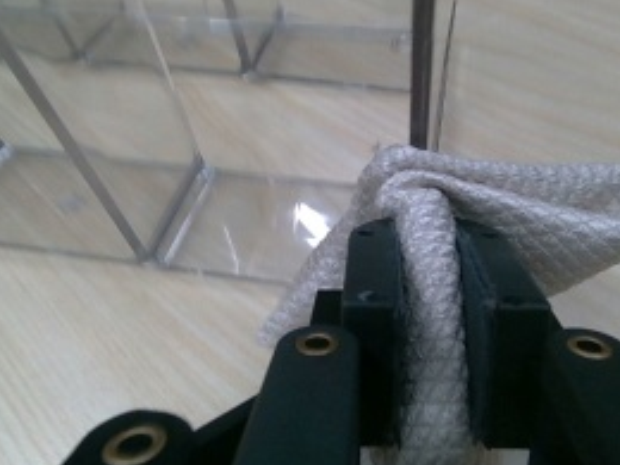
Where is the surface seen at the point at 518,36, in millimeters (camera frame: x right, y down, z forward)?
(96, -90, 226)

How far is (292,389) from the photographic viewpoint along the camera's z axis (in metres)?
0.061

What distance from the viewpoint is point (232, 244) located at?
16.8 cm

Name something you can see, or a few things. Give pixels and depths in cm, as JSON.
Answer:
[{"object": "white woven cloth", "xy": [532, 213], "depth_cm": 9.6}]

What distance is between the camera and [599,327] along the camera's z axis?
132 millimetres

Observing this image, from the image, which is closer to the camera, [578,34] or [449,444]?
[449,444]

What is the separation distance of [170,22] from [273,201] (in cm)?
14.0

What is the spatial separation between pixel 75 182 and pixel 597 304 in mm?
179

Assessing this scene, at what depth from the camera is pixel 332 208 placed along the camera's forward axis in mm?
172

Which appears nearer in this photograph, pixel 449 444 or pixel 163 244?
pixel 449 444

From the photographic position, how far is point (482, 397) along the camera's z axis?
0.072 m

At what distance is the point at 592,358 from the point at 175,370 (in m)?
0.110

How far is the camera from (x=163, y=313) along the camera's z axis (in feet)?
0.508

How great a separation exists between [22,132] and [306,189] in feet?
0.400

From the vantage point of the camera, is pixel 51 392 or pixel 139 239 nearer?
pixel 51 392

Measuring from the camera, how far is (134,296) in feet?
0.525

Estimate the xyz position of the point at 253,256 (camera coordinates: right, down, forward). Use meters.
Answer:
(-0.017, 0.007, 0.164)

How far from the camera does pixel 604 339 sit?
0.065 meters
